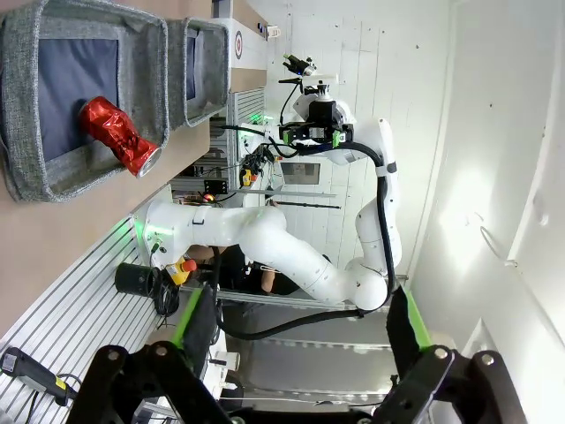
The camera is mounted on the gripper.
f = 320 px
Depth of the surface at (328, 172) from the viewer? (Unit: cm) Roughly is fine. 391 cm
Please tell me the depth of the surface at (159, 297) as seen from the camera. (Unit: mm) 939 mm
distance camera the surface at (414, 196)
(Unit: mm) 3858 mm
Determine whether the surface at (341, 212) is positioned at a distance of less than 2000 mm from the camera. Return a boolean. false
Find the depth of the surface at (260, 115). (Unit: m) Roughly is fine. 2.60 m
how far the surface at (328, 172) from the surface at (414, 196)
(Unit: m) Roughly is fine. 1.14 m
